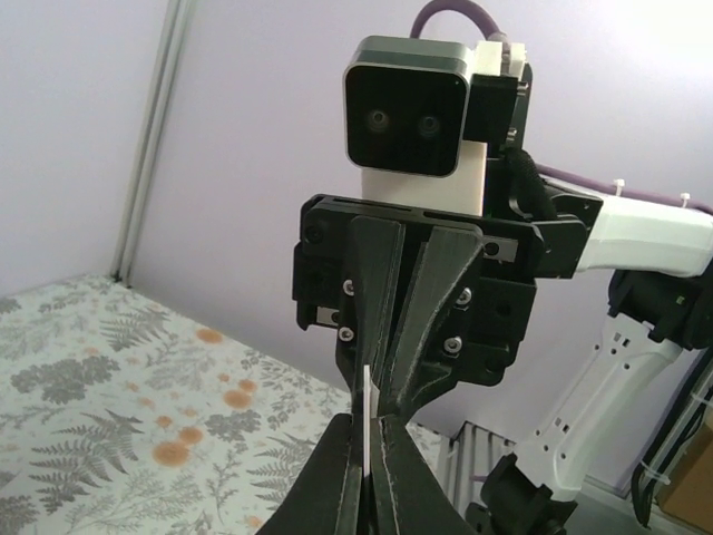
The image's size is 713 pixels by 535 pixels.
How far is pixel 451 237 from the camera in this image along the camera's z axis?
6.87 inches

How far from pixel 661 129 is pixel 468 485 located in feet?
1.910

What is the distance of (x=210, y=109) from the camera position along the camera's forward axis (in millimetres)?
860

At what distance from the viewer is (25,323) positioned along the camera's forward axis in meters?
0.693

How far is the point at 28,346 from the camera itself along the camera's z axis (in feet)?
2.142

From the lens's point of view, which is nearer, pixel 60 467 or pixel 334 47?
pixel 60 467

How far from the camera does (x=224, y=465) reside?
22.82 inches

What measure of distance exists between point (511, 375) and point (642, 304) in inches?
15.84

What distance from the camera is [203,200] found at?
2.948ft

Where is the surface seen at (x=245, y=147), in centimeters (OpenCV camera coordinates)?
(-19.8, -21.4, 85.8)

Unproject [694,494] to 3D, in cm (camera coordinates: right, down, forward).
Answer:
(55.1, 36.9, 77.6)

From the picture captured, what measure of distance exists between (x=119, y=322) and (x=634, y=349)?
0.726m

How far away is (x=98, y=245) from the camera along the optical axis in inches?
35.06

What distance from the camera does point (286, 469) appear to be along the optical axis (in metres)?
0.609

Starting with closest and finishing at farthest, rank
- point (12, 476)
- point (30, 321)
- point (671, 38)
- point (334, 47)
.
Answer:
point (12, 476)
point (671, 38)
point (30, 321)
point (334, 47)

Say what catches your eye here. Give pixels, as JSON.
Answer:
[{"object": "card", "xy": [365, 405]}]

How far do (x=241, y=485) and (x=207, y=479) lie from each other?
0.127ft

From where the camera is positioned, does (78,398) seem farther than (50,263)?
No
